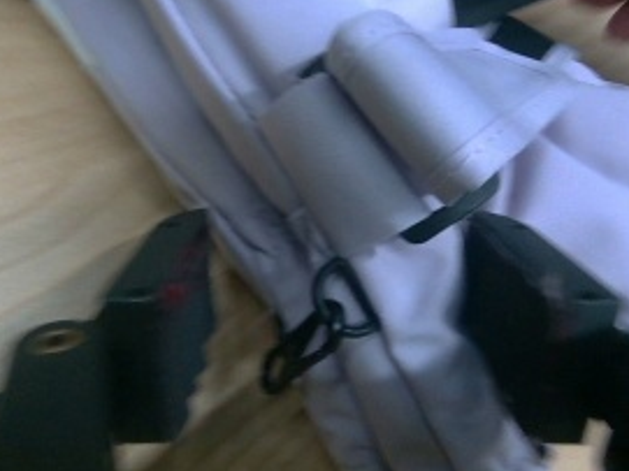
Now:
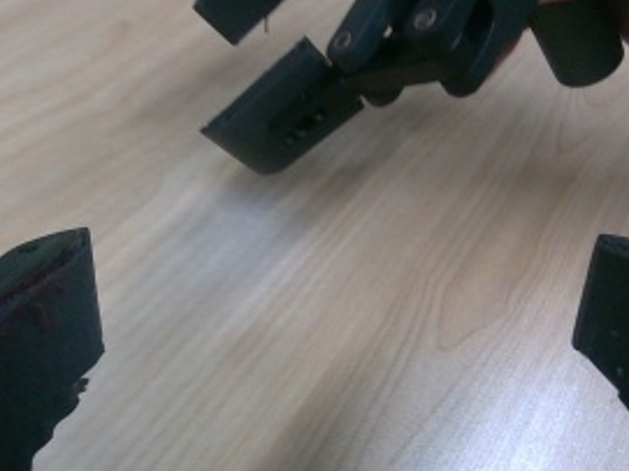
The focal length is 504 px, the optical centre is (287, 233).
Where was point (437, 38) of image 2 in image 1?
moved
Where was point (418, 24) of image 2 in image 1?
moved
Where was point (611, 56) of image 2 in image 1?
moved
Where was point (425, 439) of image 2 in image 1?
out of view
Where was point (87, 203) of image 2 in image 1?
out of view
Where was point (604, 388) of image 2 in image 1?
out of view
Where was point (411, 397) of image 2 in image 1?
out of view
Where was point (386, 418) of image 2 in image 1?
out of view
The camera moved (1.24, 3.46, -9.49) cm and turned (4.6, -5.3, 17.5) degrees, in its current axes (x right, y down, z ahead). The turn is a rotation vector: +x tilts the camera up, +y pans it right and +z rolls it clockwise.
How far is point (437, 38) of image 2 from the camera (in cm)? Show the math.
In image 1: it moved, so can't triangulate
Depth by eye ≈ 10.7 cm
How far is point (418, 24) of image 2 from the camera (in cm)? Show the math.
In image 1: it moved, so can't triangulate
Depth by eye ≈ 11.0 cm
